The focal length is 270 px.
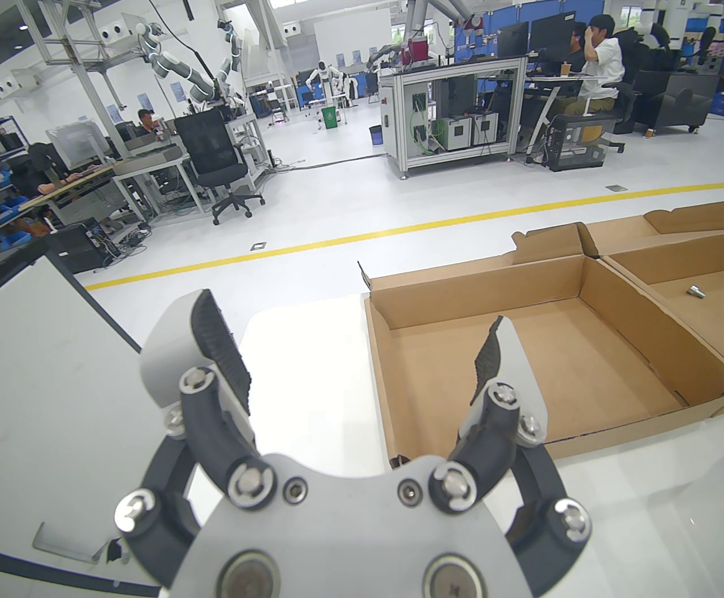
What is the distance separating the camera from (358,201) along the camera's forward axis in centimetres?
273.8

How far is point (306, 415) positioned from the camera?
1.116 feet

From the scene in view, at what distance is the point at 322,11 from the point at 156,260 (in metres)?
5.494

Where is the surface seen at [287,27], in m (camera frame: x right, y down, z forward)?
(-1.285, -5.399, 4.950)

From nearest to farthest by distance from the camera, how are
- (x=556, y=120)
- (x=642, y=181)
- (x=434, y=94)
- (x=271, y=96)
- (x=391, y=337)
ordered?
(x=391, y=337) < (x=642, y=181) < (x=556, y=120) < (x=434, y=94) < (x=271, y=96)

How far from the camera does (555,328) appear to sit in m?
0.357

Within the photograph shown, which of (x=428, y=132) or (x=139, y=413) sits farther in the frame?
(x=428, y=132)

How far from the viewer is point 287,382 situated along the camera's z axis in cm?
38.2

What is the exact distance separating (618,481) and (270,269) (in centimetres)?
207.7

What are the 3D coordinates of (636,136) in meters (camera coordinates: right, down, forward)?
(3.515, -2.066, 2.993)

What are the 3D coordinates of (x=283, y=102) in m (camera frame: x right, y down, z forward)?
(-1.580, -4.560, 5.974)

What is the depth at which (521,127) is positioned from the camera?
2998 millimetres

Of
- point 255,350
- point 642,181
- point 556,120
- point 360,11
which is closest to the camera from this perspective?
point 255,350

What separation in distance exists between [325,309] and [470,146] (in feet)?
11.002

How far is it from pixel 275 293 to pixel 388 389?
65.04 inches

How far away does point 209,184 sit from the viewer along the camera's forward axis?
9.590 feet

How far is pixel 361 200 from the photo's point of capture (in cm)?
274.9

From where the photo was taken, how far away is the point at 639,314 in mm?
296

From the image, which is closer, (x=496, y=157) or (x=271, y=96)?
(x=496, y=157)

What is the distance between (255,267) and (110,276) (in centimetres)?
161.4

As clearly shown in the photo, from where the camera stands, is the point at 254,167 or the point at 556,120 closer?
the point at 556,120

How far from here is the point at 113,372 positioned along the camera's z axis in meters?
0.464

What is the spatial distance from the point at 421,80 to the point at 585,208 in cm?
187.7
